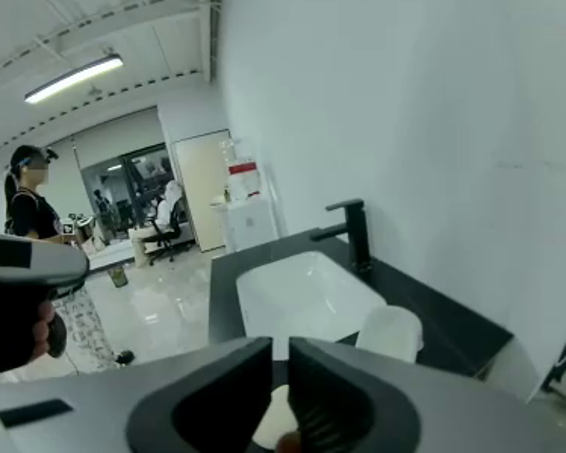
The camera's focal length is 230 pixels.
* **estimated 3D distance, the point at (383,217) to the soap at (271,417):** 0.47 meters.
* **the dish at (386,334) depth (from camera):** 0.28 meters.
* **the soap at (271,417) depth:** 0.24 meters.
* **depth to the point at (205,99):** 3.25 meters.
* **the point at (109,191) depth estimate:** 3.37 meters.
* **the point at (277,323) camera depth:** 0.63 meters.
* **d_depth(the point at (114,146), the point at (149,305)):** 1.00 meters.
